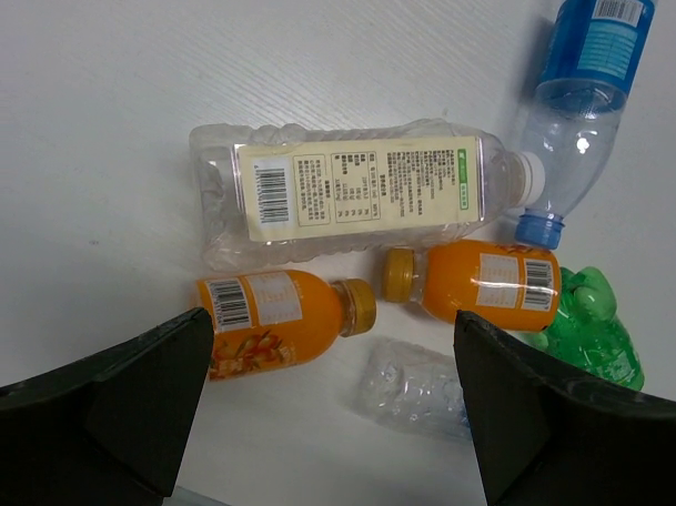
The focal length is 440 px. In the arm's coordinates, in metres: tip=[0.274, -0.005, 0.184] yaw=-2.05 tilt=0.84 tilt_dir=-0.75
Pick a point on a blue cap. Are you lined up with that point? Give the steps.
Blue cap: pixel (538, 232)
Going straight down, the gripper lands at: (282, 281)
Gap right in the image ≈ 0.191 m
Gap up in the image ≈ 0.030 m
Image right, in the arm's axes = (cos(yaw), sin(yaw)) = (cos(-2.05), sin(-2.05)) = (-0.461, -0.887)
Image up, in the arm's axes = (-sin(yaw), cos(yaw)) = (0.887, -0.461)
Move = gap right × image right + gap up × image up = 0.191 × (-0.461, -0.887) + 0.030 × (0.887, -0.461) = (-0.061, -0.183) m
Target = tip + move = (0.274, -0.005) + (-0.061, -0.183) = (0.213, -0.188) m
Distance to move = √((-0.061)² + (-0.183)²) = 0.193 m
Lined up (within 0.02 m)? 0.193 ≥ 0.02, so no
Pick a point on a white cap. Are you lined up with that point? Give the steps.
White cap: pixel (534, 169)
Going straight down, the gripper lands at: (282, 281)
Gap right in the image ≈ 0.171 m
Gap up in the image ≈ 0.073 m
Image right, in the arm's axes = (cos(yaw), sin(yaw)) = (cos(-2.05), sin(-2.05)) = (-0.461, -0.887)
Image up, in the arm's axes = (-sin(yaw), cos(yaw)) = (0.887, -0.461)
Move = gap right × image right + gap up × image up = 0.171 × (-0.461, -0.887) + 0.073 × (0.887, -0.461) = (-0.014, -0.185) m
Target = tip + move = (0.274, -0.005) + (-0.014, -0.185) = (0.260, -0.190) m
Distance to move = √((-0.014)² + (-0.185)²) = 0.186 m
Lined up (within 0.02 m)? 0.186 ≥ 0.02, so no
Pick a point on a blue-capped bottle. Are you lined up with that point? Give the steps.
Blue-capped bottle: pixel (597, 41)
Going straight down, the gripper lands at: (282, 281)
Gap right in the image ≈ 0.214 m
Gap up in the image ≈ 0.161 m
Image right, in the arm's axes = (cos(yaw), sin(yaw)) = (cos(-2.05), sin(-2.05)) = (-0.461, -0.887)
Image up, in the arm's axes = (-sin(yaw), cos(yaw)) = (0.887, -0.461)
Move = gap right × image right + gap up × image up = 0.214 × (-0.461, -0.887) + 0.161 × (0.887, -0.461) = (0.044, -0.264) m
Target = tip + move = (0.274, -0.005) + (0.044, -0.264) = (0.318, -0.269) m
Distance to move = √(0.044² + (-0.264)²) = 0.268 m
Lined up (within 0.02 m)? 0.268 ≥ 0.02, so no
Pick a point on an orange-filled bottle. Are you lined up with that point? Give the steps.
Orange-filled bottle: pixel (506, 283)
Going straight down, the gripper lands at: (282, 281)
Gap right in the image ≈ 0.146 m
Gap up in the image ≈ -0.003 m
Image right, in the arm's axes = (cos(yaw), sin(yaw)) = (cos(-2.05), sin(-2.05)) = (-0.461, -0.887)
Image up, in the arm's axes = (-sin(yaw), cos(yaw)) = (0.887, -0.461)
Move = gap right × image right + gap up × image up = 0.146 × (-0.461, -0.887) + (-0.003) × (0.887, -0.461) = (-0.070, -0.128) m
Target = tip + move = (0.274, -0.005) + (-0.070, -0.128) = (0.204, -0.133) m
Distance to move = √((-0.070)² + (-0.128)²) = 0.146 m
Lined up (within 0.02 m)? 0.146 ≥ 0.02, so no
